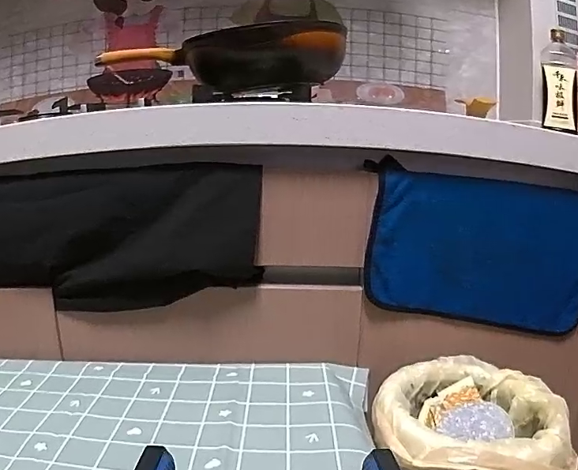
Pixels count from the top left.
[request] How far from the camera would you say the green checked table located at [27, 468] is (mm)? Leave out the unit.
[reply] 383
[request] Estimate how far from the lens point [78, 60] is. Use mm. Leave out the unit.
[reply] 1127
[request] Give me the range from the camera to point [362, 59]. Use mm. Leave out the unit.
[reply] 1141
